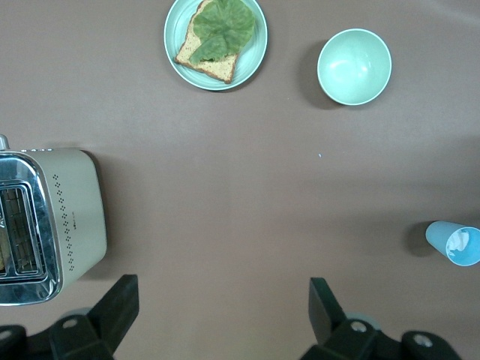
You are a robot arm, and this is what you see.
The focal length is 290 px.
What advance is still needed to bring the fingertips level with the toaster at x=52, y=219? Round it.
12 inches
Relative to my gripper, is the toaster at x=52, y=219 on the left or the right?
Left
